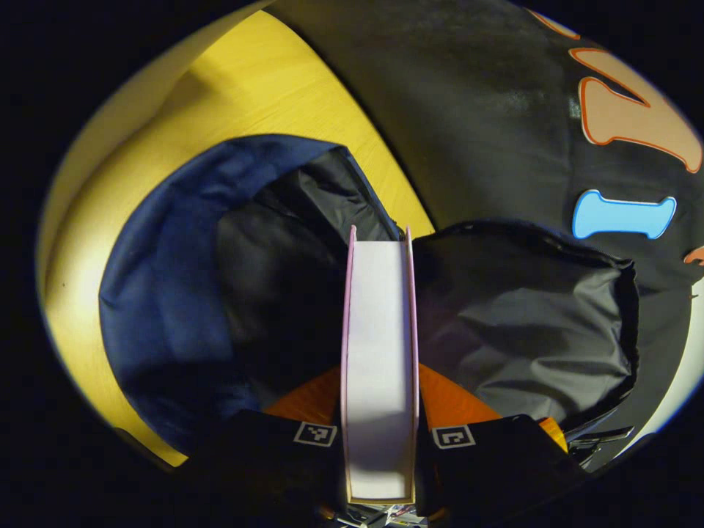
**How far away from the viewer does the spot at (463, 100) sit? Report lengths in centimeters. Just the number.**
21.1

**Tell me: the spot at (455, 431) or the book at (380, 351), which is nearer the camera?**
spot at (455, 431)

**Is the separation between the spot at (546, 197) and the camera under 10 cm? (Y/N)**
N

**The spot at (521, 180) — depth? Report lengths in centimeters. Just the number.**
30.1

**Which is at a greater distance from the camera, the spot at (240, 114) or the spot at (279, 378)?**
spot at (240, 114)

**Let me know the depth of the spot at (463, 395). Report lengths in centimeters. Just the number.**
9.1

**How distant is the spot at (463, 100) from the book at (380, 351)? Report lengths in centimeters. Just the number.**
33.7

